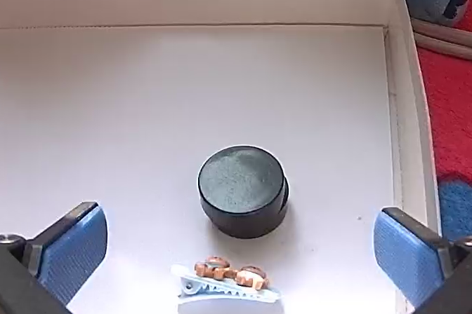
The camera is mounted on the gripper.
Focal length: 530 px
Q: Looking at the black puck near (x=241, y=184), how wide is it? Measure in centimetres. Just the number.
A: 3.3
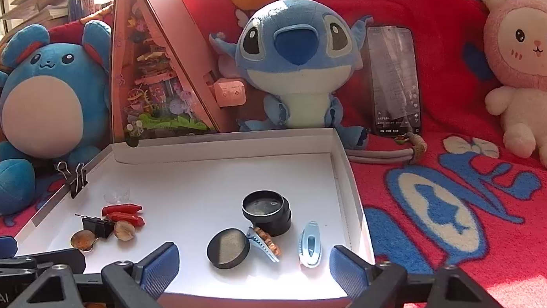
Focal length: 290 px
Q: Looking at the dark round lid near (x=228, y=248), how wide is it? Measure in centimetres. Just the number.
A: 3.3
